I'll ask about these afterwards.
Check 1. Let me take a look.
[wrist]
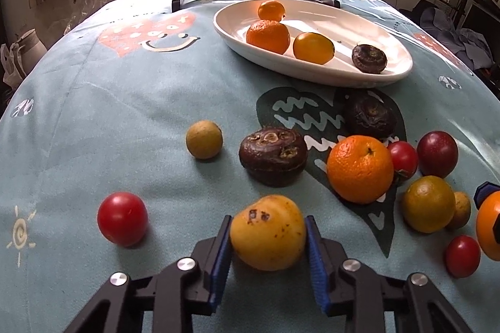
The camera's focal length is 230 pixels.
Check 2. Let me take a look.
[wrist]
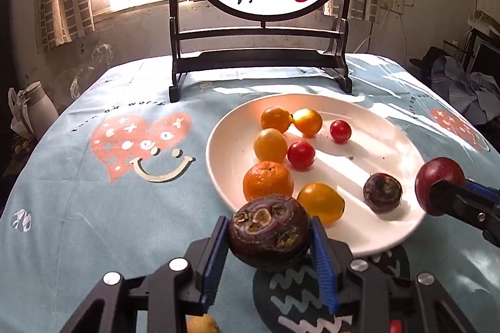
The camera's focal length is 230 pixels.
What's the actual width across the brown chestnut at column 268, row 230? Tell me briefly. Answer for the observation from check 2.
Something like 1.6 inches.
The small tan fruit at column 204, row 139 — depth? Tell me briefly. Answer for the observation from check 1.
Roughly 5.6 inches from the viewpoint.
